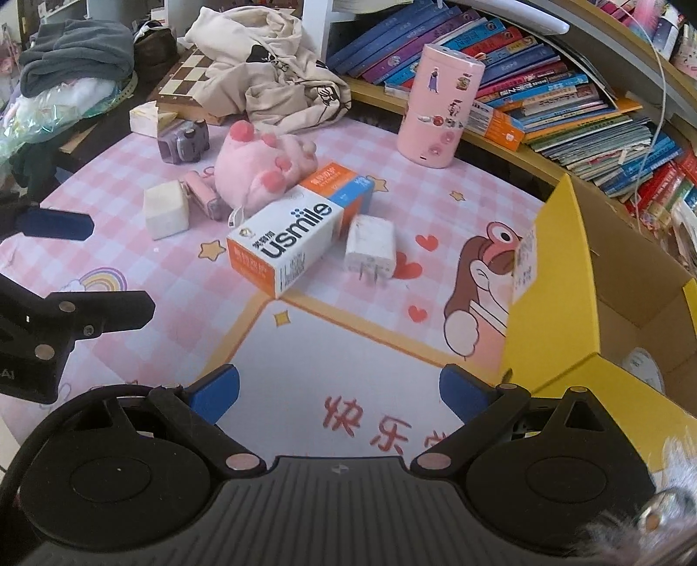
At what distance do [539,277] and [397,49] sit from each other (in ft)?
1.452

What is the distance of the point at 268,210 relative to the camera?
0.871 ft

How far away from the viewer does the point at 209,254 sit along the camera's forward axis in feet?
0.923

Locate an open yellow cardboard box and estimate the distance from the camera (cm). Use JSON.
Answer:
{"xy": [562, 304], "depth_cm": 18.4}

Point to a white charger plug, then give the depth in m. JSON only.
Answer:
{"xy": [370, 249], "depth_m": 0.272}

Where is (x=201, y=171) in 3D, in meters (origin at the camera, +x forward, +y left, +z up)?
(0.354, 0.165, 0.145)

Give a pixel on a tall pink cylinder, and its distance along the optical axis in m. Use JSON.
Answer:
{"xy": [442, 106], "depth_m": 0.344}

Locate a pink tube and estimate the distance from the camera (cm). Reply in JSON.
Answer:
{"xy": [203, 195], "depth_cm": 29.4}

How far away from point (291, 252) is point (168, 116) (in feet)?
1.185

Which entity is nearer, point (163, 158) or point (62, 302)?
point (62, 302)

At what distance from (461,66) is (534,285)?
0.265m

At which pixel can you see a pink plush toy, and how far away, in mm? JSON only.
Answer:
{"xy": [259, 170], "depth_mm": 265}

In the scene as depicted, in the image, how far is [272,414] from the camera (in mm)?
209

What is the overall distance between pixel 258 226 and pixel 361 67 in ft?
1.403

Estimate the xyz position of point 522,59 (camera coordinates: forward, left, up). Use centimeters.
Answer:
(35.4, -29.4, 36.4)

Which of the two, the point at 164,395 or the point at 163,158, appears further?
the point at 163,158

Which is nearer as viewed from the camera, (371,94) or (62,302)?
(62,302)

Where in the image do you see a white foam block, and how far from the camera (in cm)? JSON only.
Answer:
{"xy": [167, 210], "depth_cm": 27.0}

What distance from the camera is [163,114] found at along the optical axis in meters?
0.394

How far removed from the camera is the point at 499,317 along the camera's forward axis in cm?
28.3

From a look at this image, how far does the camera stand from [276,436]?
200 mm

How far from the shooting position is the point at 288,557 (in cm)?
3.4

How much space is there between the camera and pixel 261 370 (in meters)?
0.227
